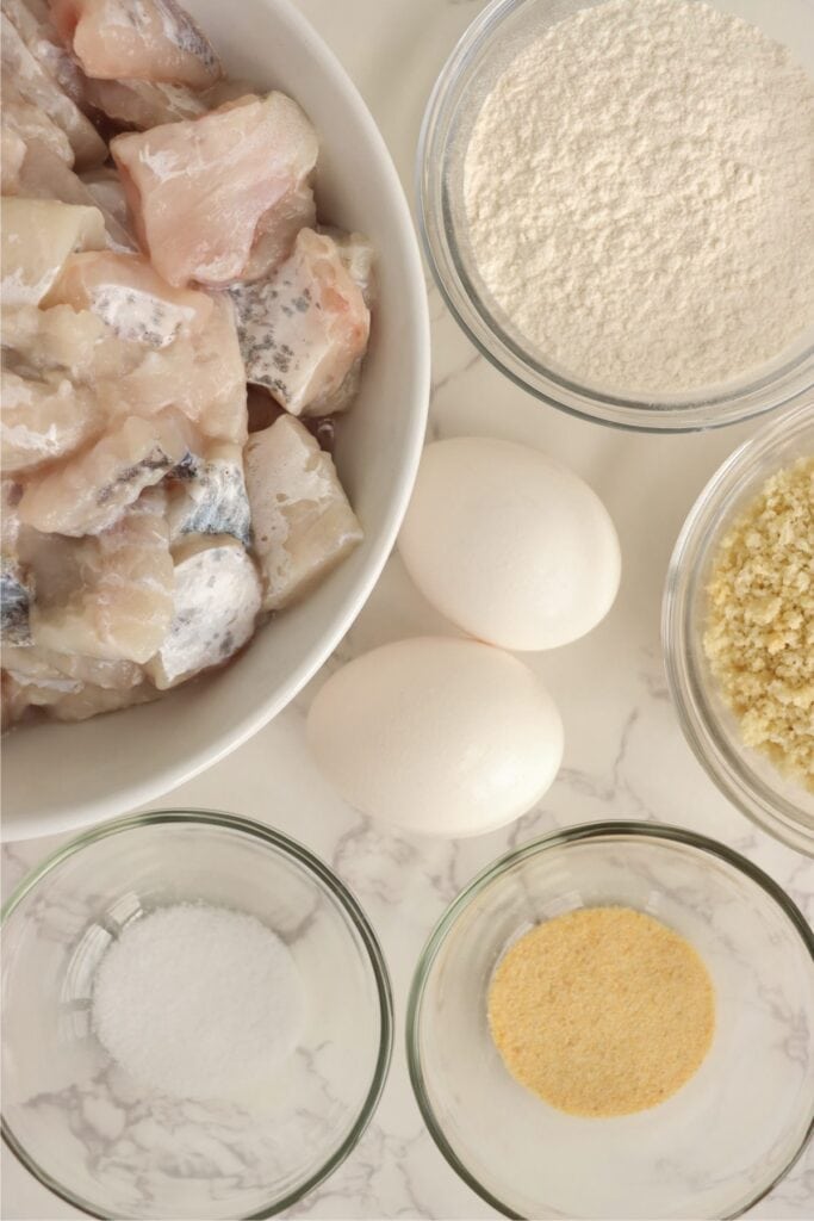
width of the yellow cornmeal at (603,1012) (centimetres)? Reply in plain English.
5.1 centimeters, roughly.

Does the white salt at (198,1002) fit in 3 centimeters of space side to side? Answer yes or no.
No.

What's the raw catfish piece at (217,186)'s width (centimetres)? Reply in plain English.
4.0 centimeters

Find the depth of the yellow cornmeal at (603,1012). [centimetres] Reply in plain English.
Close to 47.4 centimeters.

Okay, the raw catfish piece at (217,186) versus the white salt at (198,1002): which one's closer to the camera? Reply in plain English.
Pretty sure it's the raw catfish piece.

